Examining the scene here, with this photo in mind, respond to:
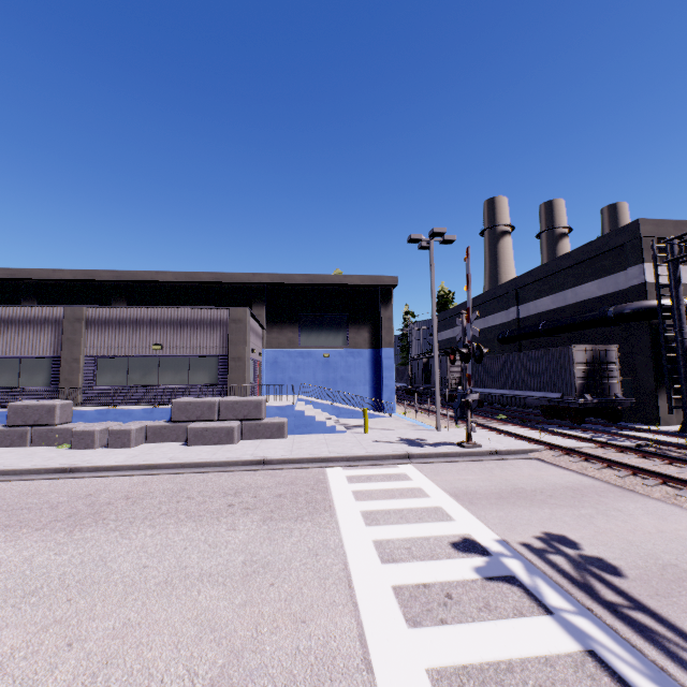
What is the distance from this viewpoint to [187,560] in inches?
222

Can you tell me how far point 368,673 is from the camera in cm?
345

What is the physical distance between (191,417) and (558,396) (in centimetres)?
1804

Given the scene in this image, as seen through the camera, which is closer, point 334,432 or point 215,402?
point 215,402

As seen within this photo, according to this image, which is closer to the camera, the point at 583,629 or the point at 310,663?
the point at 310,663

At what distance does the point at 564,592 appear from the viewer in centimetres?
470

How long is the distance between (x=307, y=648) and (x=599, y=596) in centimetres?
391

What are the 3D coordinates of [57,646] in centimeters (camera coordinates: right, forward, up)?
(-321, 385, -340)

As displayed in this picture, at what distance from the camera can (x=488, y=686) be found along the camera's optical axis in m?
3.29

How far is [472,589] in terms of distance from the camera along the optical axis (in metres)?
4.77

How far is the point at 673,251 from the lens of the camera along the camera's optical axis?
51.5ft

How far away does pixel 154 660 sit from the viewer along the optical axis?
12.0 feet

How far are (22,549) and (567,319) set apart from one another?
25.9 m

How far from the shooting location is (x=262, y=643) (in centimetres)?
386

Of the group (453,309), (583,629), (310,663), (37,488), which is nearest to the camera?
(310,663)

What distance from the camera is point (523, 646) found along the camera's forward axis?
12.3ft

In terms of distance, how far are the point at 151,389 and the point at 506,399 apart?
69.3 feet

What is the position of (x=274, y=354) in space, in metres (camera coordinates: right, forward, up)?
(-5.34, 26.52, -0.87)

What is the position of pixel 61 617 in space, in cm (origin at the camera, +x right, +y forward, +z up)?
(-355, 432, -345)

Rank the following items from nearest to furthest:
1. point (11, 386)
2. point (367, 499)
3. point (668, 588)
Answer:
point (668, 588) < point (367, 499) < point (11, 386)

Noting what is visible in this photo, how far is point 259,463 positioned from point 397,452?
479 cm

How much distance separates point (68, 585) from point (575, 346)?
20.0m

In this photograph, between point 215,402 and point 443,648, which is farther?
point 215,402
